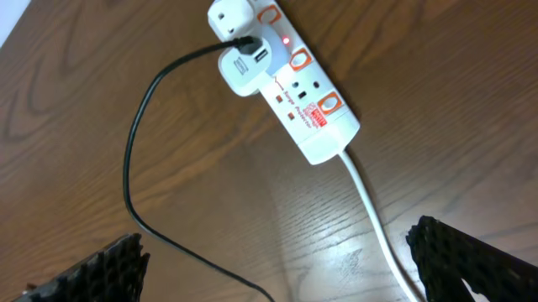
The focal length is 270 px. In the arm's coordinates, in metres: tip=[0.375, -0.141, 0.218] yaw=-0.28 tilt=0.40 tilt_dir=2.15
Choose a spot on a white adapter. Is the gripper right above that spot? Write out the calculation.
White adapter: at (279, 71)
Spot straight below the gripper: (326, 150)
Gap right in the picture ≈ -0.052 m
Gap up in the picture ≈ 0.082 m
Picture right, in the arm's axes = (cos(yaw), sin(yaw)) = (cos(-0.28), sin(-0.28)) = (0.961, -0.276)
Picture up, in the arm's axes = (-sin(yaw), cos(yaw)) = (0.276, 0.961)
Move = gap right × picture right + gap up × picture up = -0.052 × (0.961, -0.276) + 0.082 × (0.276, 0.961) = (-0.027, 0.093) m
New position = tip + move = (0.375, -0.141) + (-0.027, 0.093) = (0.348, -0.048) m
Length of the move = √((-0.027)² + 0.093²) = 0.097 m
Lined up (within 0.02 m)? 0.097 ≥ 0.02, so no
